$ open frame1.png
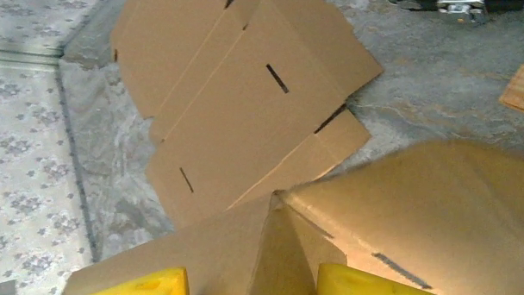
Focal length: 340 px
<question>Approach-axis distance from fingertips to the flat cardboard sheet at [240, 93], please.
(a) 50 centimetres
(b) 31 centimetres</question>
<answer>b</answer>
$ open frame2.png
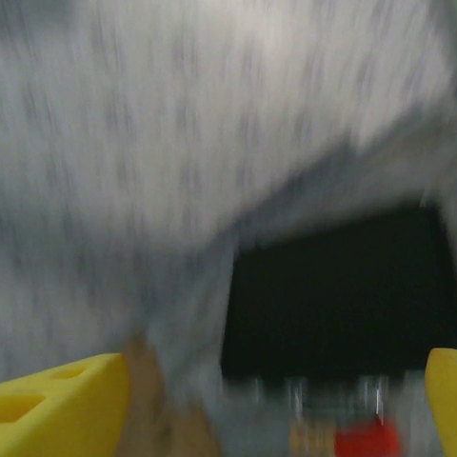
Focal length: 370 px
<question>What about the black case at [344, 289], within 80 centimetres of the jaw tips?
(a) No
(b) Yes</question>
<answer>b</answer>
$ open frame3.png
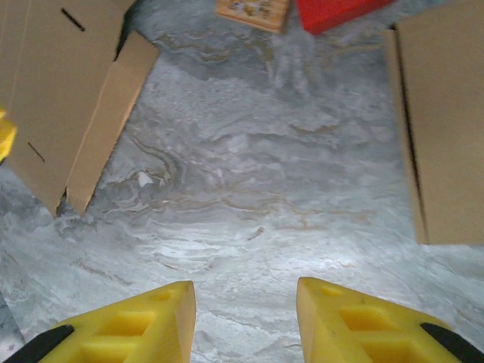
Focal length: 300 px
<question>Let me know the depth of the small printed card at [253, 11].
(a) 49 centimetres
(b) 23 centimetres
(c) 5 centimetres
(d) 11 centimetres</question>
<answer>b</answer>
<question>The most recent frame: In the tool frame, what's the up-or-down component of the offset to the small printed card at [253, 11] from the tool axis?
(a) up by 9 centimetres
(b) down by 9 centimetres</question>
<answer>a</answer>
